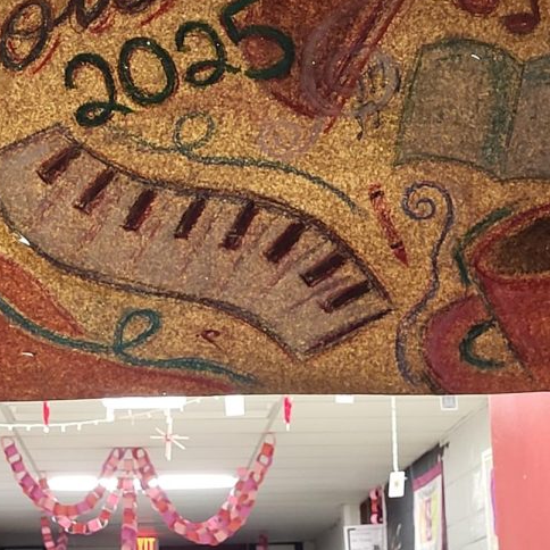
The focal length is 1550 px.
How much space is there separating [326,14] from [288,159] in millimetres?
251

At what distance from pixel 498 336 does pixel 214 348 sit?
0.46 metres

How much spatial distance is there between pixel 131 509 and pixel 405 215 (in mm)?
8977

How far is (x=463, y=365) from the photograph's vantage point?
2580mm

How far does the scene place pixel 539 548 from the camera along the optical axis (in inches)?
159

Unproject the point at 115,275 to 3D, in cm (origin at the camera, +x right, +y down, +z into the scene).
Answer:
(-26, 0, 254)

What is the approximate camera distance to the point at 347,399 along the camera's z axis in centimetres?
856

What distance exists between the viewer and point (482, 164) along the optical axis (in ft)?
8.44

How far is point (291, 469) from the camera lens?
11.4 metres

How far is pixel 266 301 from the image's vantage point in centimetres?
256

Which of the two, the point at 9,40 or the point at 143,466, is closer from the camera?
the point at 9,40

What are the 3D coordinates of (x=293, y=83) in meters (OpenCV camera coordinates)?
(0.03, -0.32, 2.56)

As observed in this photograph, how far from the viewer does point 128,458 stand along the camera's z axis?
10.5 meters

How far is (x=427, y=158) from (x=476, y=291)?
0.76 ft

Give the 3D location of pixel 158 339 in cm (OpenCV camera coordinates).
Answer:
(-19, 11, 254)

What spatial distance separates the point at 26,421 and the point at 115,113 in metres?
6.68

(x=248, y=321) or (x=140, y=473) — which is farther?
(x=140, y=473)

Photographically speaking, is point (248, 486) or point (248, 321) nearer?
point (248, 321)

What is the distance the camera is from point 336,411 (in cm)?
888

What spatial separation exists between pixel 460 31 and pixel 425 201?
0.29 m

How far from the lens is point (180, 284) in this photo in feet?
8.35
